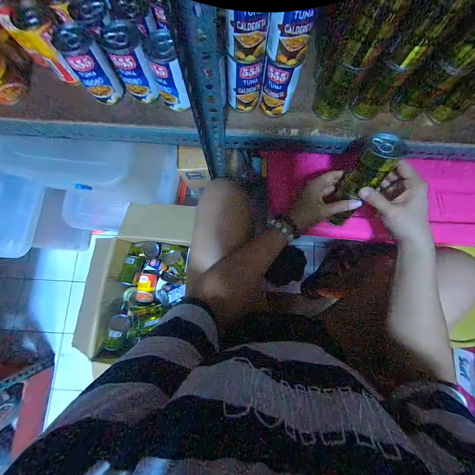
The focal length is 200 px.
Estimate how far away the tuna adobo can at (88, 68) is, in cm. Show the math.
Opposite edges: (61, 24), (117, 101)
True size ~ 14.5 cm
Size in pixels = sqrt((117 - 61)**2 + (101 - 24)**2) = 95 px
Depth = focal length * true size / size in pixels = 200 * 14.5 / 95 = 30.5 cm
